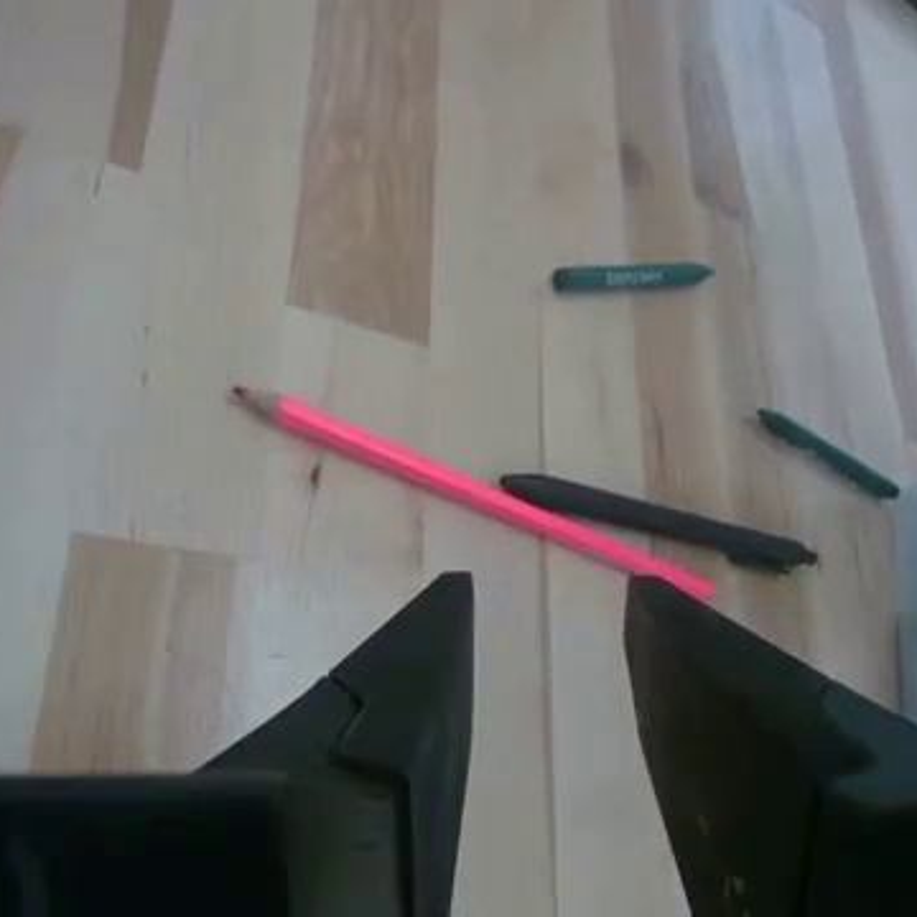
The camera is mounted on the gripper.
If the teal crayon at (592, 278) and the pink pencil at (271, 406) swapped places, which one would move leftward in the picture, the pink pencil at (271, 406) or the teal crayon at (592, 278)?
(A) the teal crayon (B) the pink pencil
(A)

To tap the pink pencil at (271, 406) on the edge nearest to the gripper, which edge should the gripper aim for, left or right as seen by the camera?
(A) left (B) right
(B)

